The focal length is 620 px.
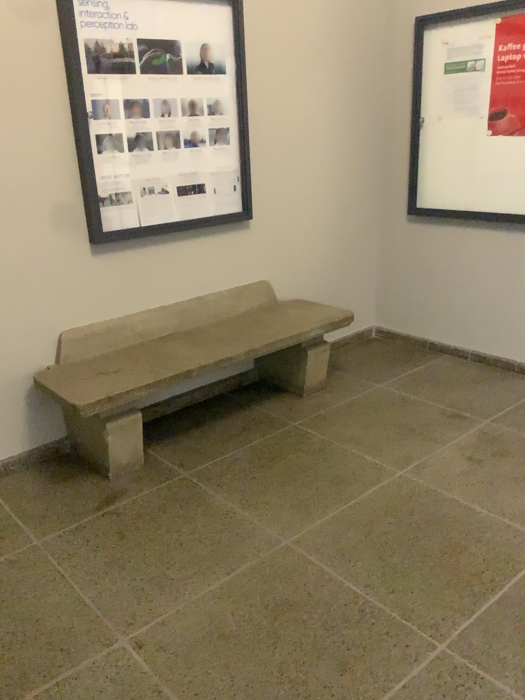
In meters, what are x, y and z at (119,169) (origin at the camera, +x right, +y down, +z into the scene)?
(-0.68, -0.86, 2.96)

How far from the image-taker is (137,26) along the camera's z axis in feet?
9.34

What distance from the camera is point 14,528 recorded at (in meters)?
2.48

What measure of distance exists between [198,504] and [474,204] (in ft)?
7.83

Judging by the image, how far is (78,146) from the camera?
2776 millimetres

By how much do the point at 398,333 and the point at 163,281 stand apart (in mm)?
1844

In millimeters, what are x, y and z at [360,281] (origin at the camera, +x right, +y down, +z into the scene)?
(671, -471, 4279)

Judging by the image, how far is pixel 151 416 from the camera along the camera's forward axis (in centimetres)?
335

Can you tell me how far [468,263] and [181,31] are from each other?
2.09 metres

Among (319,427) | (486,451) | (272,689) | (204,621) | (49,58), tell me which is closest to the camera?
(272,689)

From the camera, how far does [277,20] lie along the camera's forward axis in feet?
11.1

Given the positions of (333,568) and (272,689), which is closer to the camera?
(272,689)

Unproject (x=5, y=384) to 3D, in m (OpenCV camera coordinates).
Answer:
(-1.18, 0.16, 2.83)

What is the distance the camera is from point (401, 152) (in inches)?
156

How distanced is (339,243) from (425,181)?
0.64 m

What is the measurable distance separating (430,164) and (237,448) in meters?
2.14

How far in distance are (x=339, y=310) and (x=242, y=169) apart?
39.7 inches

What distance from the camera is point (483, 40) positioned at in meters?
3.38

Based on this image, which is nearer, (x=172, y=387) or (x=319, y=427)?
(x=172, y=387)

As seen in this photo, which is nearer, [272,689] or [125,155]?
[272,689]

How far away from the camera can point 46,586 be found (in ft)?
7.05

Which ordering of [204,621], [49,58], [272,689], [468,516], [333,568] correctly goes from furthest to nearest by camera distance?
[49,58], [468,516], [333,568], [204,621], [272,689]

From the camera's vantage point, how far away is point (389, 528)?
2373mm
